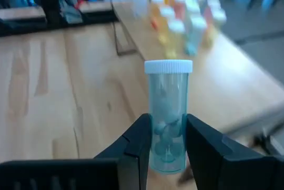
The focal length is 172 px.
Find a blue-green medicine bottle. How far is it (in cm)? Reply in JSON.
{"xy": [167, 114], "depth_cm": 8.8}
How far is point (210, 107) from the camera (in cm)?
24.4
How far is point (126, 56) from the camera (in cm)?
51.9
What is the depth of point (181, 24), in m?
0.27
